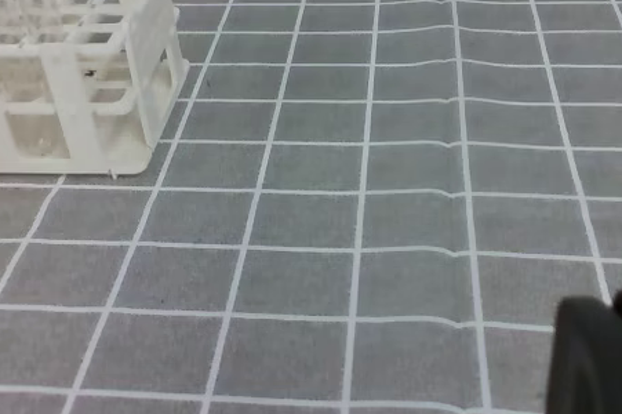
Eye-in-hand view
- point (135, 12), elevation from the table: 7 cm
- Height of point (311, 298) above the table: 0 cm
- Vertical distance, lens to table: 23 cm
